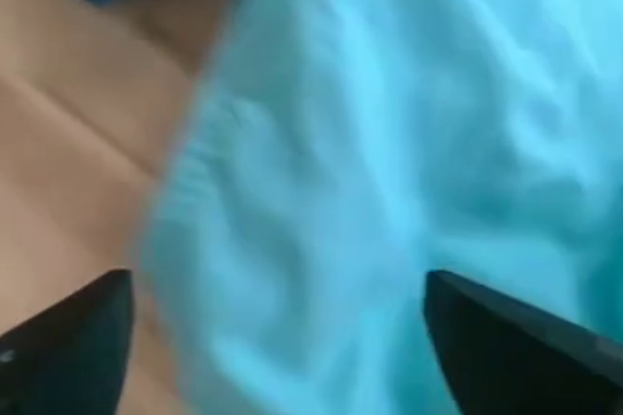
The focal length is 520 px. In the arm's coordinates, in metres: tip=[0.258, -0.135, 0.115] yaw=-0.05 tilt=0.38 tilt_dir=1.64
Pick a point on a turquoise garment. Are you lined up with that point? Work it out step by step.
Turquoise garment: at (362, 234)
Going straight down, the gripper lands at: (280, 265)
Offset right in the image ≈ 0.027 m
Offset up in the image ≈ 0.009 m
Image right, in the arm's axes = (cos(yaw), sin(yaw)) = (cos(-0.05), sin(-0.05)) = (0.999, -0.050)
Image up, in the arm's axes = (-sin(yaw), cos(yaw)) = (0.050, 0.999)
Move = offset right · image right + offset up · image up = 0.027 · (0.999, -0.050) + 0.009 · (0.050, 0.999) = (0.027, 0.008) m
New position = tip + move = (0.258, -0.135) + (0.027, 0.008) = (0.285, -0.127) m
Length of the move = √(0.027² + 0.008²) = 0.028 m
Lined up (within 0.02 m)? 0.028 ≥ 0.02, so no
